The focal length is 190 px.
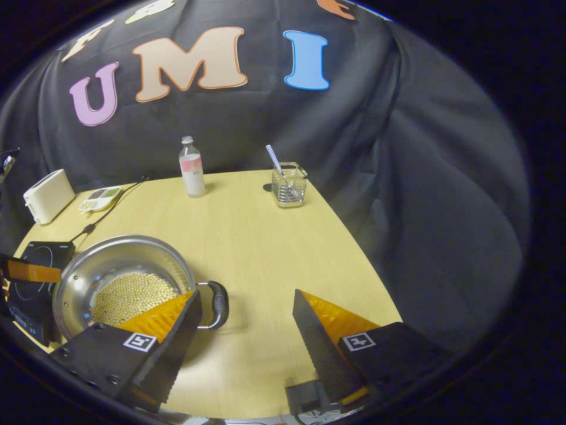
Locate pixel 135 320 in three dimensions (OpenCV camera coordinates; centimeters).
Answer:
(-8.4, 7.4, 6.9)

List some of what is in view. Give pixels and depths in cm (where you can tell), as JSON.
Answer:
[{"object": "cooktop", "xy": [42, 257]}, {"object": "pot", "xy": [118, 257], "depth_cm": 23.1}]

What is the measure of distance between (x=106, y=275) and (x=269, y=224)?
36.9 cm

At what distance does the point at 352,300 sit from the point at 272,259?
0.540 feet

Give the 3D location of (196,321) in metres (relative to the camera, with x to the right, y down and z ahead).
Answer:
(-0.060, 0.093, 0.108)

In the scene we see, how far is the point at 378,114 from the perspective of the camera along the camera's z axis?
0.627 m

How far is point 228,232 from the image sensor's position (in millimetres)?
390

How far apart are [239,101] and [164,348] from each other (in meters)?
0.670

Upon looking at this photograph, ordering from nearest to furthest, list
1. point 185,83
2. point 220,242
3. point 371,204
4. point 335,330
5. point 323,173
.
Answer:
point 335,330 < point 220,242 < point 185,83 < point 323,173 < point 371,204

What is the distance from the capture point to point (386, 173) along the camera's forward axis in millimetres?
743

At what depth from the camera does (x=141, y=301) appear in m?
0.206

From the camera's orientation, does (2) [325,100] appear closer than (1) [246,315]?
No

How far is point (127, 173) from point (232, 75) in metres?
0.574

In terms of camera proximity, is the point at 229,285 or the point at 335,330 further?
the point at 229,285

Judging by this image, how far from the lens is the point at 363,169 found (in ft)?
2.608

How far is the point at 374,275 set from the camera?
310 millimetres

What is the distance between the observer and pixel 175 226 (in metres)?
0.387

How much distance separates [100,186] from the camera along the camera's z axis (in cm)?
52.7
